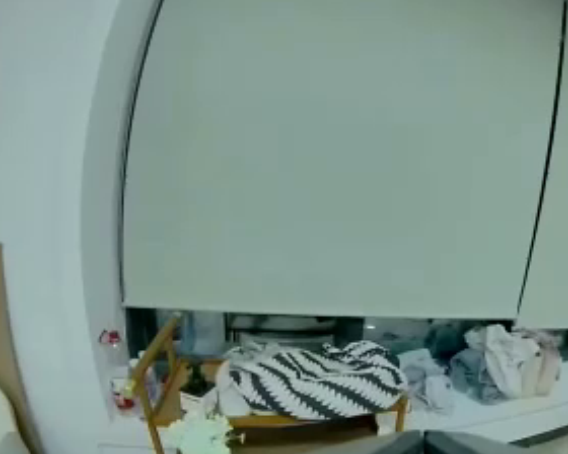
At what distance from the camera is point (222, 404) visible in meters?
0.753

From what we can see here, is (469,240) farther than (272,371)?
Yes

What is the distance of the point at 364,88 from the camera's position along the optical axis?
1.116 meters

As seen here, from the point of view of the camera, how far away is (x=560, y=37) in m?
1.041

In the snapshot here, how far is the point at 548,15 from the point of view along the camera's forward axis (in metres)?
1.035

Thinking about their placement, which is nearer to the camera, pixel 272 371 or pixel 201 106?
pixel 272 371

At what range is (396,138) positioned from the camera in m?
1.125

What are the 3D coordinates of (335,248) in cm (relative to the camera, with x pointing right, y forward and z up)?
(19.0, 116.6, -7.8)

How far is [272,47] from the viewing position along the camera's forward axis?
1122 mm

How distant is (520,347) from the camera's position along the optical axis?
102.7 centimetres

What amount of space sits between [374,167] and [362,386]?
79.1cm

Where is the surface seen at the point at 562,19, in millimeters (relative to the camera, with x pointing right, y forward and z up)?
(1256, 1030, 1200)

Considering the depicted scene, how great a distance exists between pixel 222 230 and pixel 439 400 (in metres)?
1.093

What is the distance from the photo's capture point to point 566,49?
104.6 cm

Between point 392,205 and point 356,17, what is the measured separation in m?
0.750

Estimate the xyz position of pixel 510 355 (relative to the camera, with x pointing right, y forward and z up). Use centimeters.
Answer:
(98.8, 103.5, -58.3)

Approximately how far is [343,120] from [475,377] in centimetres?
127.1

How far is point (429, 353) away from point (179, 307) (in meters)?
1.142

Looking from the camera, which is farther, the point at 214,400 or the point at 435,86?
the point at 435,86

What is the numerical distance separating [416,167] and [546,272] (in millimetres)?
911

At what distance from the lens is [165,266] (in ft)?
3.929
